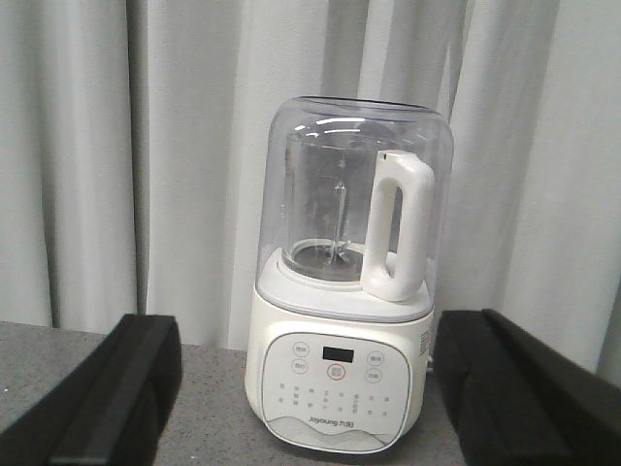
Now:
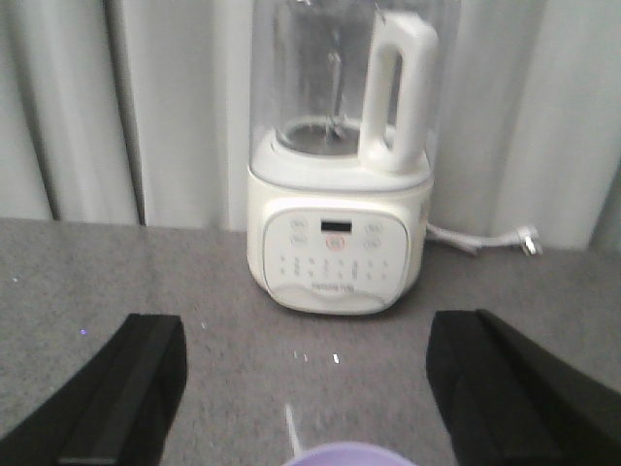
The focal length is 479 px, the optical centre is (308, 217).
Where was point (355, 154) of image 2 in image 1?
[358, 279]
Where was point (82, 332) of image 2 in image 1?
hidden
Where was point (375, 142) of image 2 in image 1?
[377, 269]
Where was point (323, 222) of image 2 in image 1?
[325, 349]
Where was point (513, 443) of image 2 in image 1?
on the gripper
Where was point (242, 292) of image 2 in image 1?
[235, 419]
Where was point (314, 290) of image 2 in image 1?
[313, 424]
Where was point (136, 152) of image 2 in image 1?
[144, 265]
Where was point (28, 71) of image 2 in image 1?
[53, 184]
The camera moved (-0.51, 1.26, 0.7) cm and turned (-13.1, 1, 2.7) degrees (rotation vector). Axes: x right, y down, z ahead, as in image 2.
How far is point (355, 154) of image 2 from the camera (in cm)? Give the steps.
Match in image 1: (358, 279)
Lens distortion: small
Without the rotation = (358, 279) rotated by (13.1, -1, -2.7) degrees = (350, 167)
Shift in y = 167 - 154 = 13 px
Pixels from centre = 167 - 217 = -50 px
Depth = (focal length * move down - pixels from centre * move ahead) / shift = (479 * 1.26 - (-50) * 0.7) / 13 = (603.54 - (-35)) / 13 = 638.54 / 13 = 49.1 cm
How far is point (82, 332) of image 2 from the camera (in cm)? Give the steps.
Match in image 1: hidden, so can't triangulate
Depth ~ 52.0 cm
